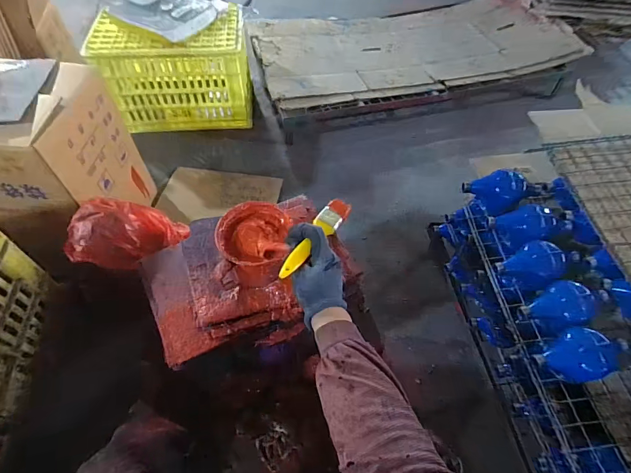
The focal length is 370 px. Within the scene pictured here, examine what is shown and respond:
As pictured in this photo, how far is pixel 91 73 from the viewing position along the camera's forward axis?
888mm

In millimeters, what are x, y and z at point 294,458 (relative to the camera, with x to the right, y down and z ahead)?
(-44, 480, 793)

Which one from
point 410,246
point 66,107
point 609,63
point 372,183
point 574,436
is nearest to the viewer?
point 574,436

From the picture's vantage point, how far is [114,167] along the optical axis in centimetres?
101.6

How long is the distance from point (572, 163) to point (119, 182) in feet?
3.699

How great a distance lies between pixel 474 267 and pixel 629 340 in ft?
0.983

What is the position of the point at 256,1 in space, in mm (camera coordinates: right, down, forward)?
(-346, -1375, 2149)

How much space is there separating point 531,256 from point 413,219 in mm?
445

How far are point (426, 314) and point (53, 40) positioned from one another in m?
1.766

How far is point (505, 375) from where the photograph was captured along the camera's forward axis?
79.1 centimetres

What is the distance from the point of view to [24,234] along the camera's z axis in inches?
44.73

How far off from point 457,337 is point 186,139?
1.203 meters

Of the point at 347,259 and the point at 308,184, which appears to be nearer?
the point at 347,259

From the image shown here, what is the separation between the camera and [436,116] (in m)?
1.375

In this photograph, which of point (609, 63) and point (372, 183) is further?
point (609, 63)

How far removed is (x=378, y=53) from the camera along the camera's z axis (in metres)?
1.542

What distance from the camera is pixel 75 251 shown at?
86.8 centimetres

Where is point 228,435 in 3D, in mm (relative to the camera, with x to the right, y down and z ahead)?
(-196, 449, 830)

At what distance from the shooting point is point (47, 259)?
115.0cm

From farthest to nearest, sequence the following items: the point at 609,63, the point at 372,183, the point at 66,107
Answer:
the point at 609,63
the point at 372,183
the point at 66,107

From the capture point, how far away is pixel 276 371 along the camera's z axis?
856mm

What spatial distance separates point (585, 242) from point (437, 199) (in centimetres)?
45.4

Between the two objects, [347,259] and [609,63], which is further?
[609,63]
